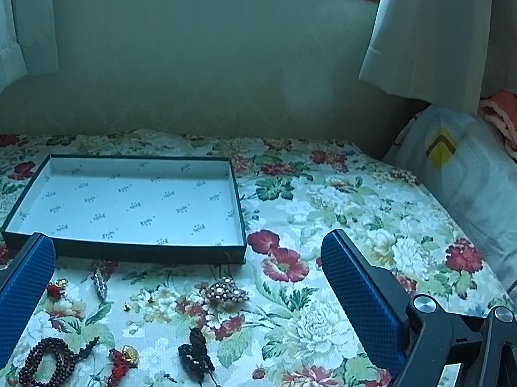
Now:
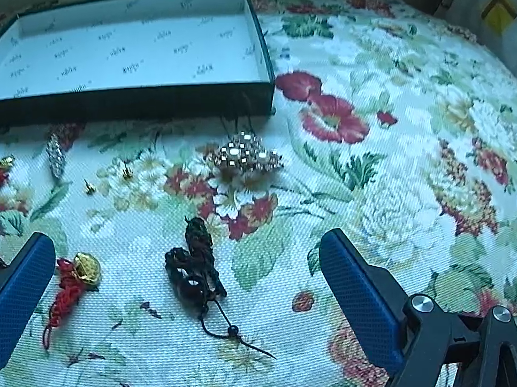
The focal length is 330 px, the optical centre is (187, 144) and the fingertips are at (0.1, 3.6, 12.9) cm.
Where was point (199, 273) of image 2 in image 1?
[198, 358]
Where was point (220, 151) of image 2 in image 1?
[210, 289]
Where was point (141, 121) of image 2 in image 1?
[157, 264]
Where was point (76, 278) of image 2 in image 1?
[124, 360]
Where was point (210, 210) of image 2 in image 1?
[203, 323]
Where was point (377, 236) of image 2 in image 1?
[306, 338]
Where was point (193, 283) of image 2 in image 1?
[196, 362]
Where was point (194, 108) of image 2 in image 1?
[192, 258]
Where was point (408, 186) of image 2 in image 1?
[331, 307]
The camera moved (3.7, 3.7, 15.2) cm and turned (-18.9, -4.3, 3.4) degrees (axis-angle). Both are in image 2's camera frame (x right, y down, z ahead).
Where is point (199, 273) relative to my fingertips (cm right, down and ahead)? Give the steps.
In image 1: (198, 358)
Lens distortion: too large to triangulate
Depth by eye ~ 17.3 cm
Right of the camera ~ 0.7 cm
Down from the camera ~ 7.2 cm
From the fingertips = (right, down, depth) - fingertips = (0.7, 7.2, 17.3) - (0.1, 3.6, 12.9) = (0.6, 3.6, 4.4) cm
Between the fingers? no
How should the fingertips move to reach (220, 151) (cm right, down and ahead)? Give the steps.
In image 1: (210, 289)
Lens distortion: too large to triangulate
Depth by eye ~ 23.2 cm
Right of the camera = (x - centre x) * depth / focal length = (220 - 187) * 23.2 / 330 = 2.3 cm
Down from the camera = (y - centre y) * depth / focal length = (151 - 144) * 23.2 / 330 = 0.5 cm
From the fingertips = (right, down, depth) - fingertips = (2.3, 0.5, 23.2) - (0.1, 3.6, 12.9) = (2.2, -3.1, 10.3) cm
Between the fingers? no
